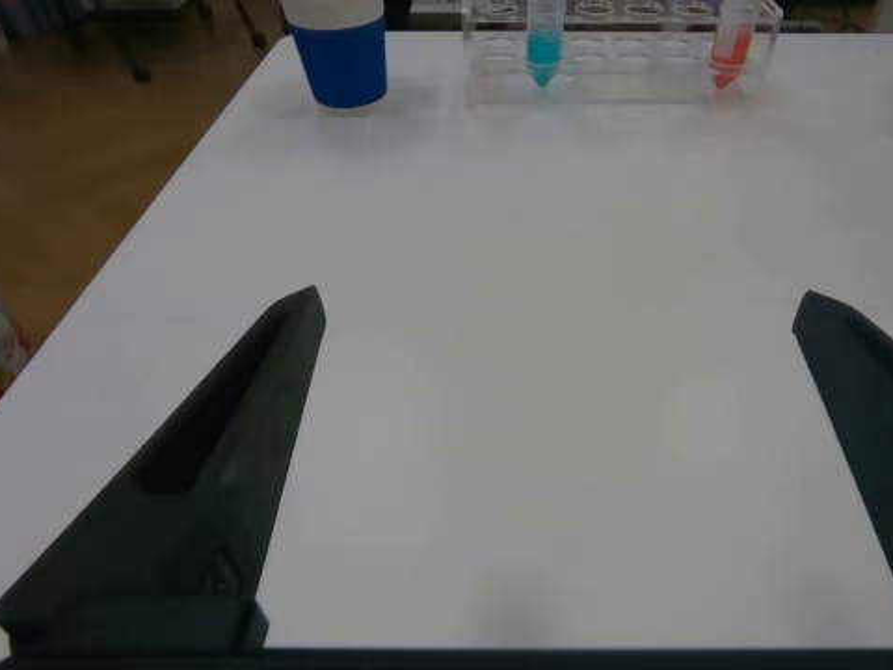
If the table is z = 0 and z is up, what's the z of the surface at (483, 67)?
approximately 0.021 meters
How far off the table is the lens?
approximately 0.226 meters
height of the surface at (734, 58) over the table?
approximately 0.039 meters
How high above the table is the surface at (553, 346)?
approximately 0.000 meters
